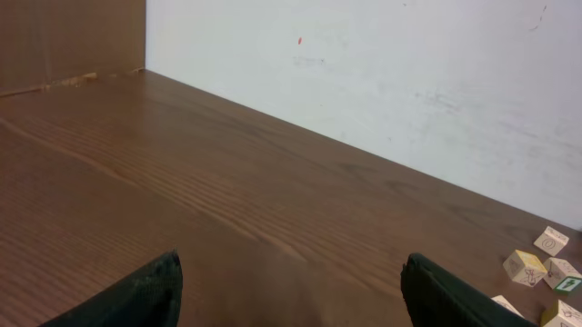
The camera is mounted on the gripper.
Depth of the spot at pixel x=383, y=275 from the viewer, in cm? Number only.
Answer: 34
Camera distance of the spot at pixel x=334, y=248, in cm? Number only.
Answer: 35
I want to know how far the spot at pixel x=238, y=14 is from the camera. (in cm) Number only.
Answer: 58
How far back from the lens is the spot at pixel x=273, y=22, in cm? Number only.
Answer: 57
From the camera's point of view, which is nearer: the spot at pixel x=287, y=186 or the spot at pixel x=96, y=185?
Answer: spot at pixel x=96, y=185
What is the depth value of the spot at pixel x=455, y=255, in cm? Number only.
Answer: 40
